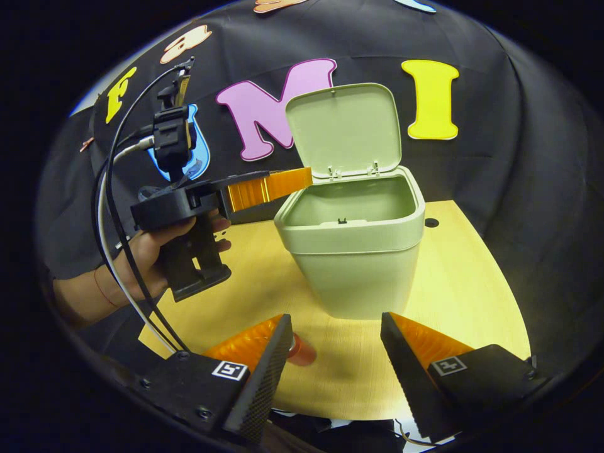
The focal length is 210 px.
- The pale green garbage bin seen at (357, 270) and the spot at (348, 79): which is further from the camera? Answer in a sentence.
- Looking at the pale green garbage bin seen at (357, 270) and the spot at (348, 79), the one further back is the spot at (348, 79).
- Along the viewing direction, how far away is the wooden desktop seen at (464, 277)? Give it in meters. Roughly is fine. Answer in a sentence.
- Measured from the camera, the wooden desktop seen at (464, 277) is 0.35 meters away.
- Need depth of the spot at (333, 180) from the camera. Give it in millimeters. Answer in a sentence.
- The camera sees the spot at (333, 180) at a depth of 384 millimeters.
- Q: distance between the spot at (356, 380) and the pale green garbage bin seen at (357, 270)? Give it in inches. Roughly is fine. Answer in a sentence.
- distance from the spot at (356, 380) to the pale green garbage bin seen at (357, 270) is roughly 10 inches
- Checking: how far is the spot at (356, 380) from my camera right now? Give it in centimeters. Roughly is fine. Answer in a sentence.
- The range from the camera to the spot at (356, 380) is 25 centimeters.
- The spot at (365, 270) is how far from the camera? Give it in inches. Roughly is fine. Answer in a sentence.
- The spot at (365, 270) is at a depth of 10 inches.
